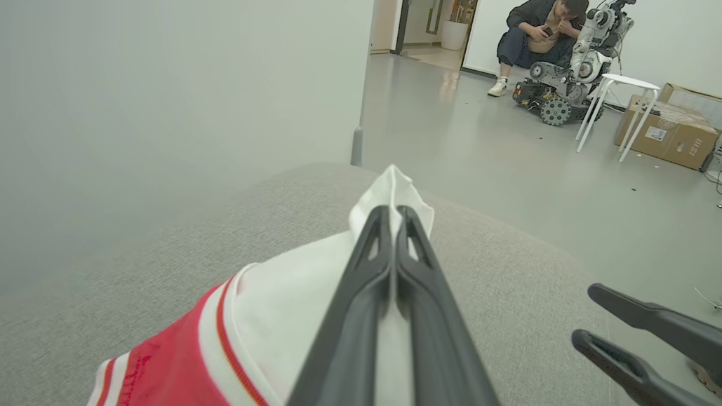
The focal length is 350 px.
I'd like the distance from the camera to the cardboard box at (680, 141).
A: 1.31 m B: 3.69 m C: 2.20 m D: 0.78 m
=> C
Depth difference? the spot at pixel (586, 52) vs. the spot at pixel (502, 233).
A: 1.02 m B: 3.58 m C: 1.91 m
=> C
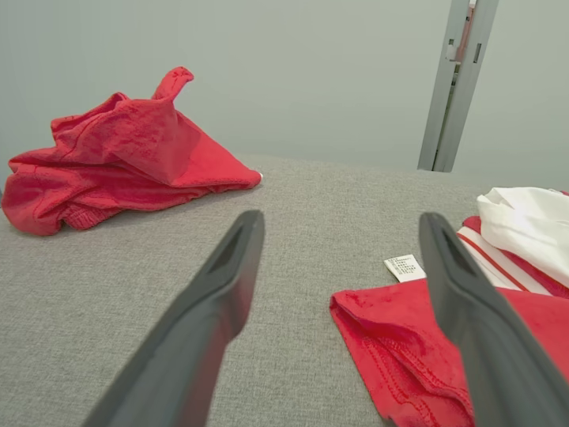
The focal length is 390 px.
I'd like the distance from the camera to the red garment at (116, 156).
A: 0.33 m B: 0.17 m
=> A
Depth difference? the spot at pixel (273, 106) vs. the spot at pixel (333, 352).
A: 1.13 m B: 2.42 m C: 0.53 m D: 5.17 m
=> C
